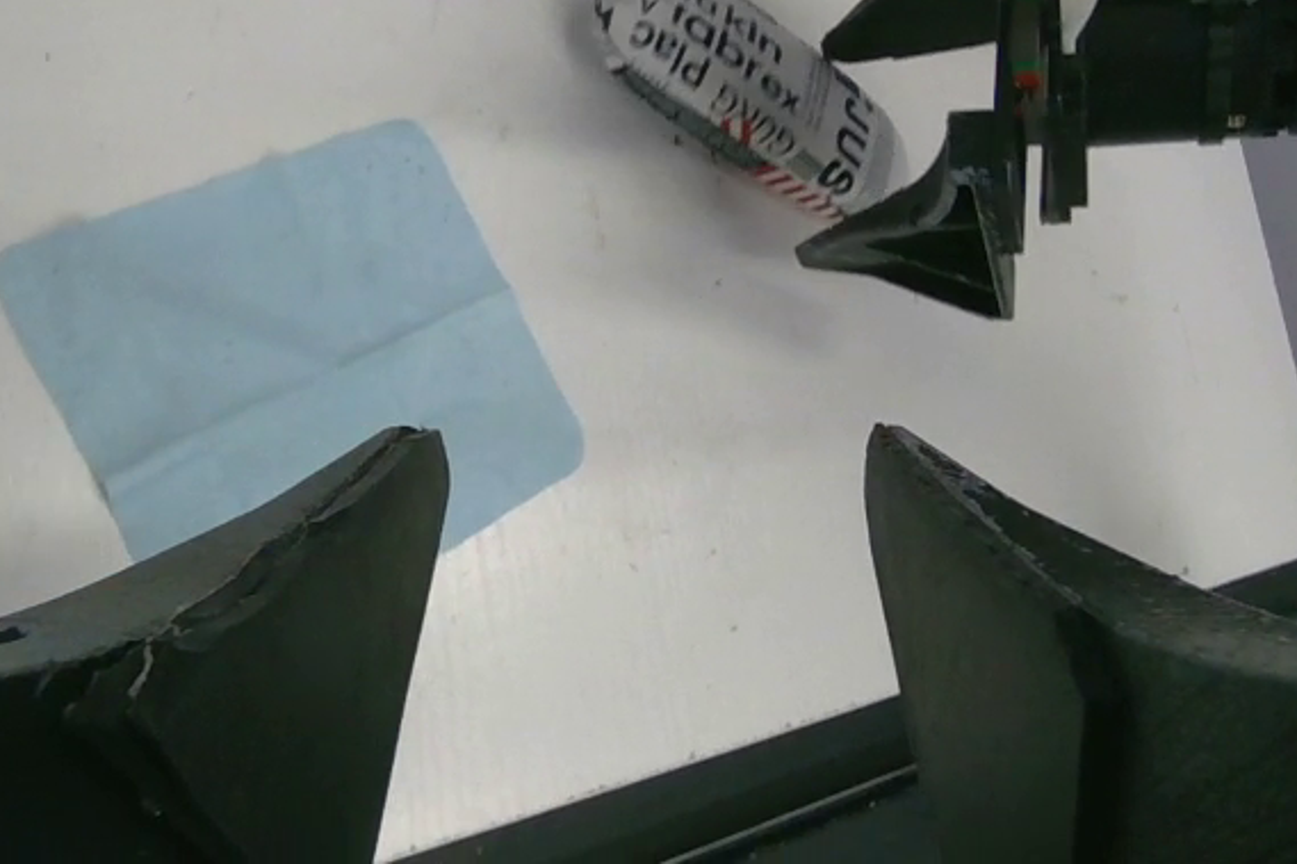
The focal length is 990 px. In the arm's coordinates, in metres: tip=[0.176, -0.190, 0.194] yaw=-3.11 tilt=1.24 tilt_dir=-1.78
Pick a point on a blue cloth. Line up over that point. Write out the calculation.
Blue cloth: pixel (274, 315)
Going straight down, the gripper lands at: (311, 527)
Gap right in the picture ≈ -0.017 m
Gap up in the picture ≈ 0.062 m
Picture right, in the arm's axes = (cos(yaw), sin(yaw)) = (cos(-3.11), sin(-3.11)) = (-1.000, -0.032)
Picture up, in the arm's axes = (-sin(yaw), cos(yaw)) = (0.032, -1.000)
Move = gap right × picture right + gap up × picture up = -0.017 × (-1.000, -0.032) + 0.062 × (0.032, -1.000) = (0.019, -0.061) m
Target = tip + move = (0.176, -0.190) + (0.019, -0.061) = (0.195, -0.251) m
Distance to move = √(0.019² + (-0.061)²) = 0.064 m
Lined up before moving (within 0.02 m)? 0.064 ≥ 0.02, so no
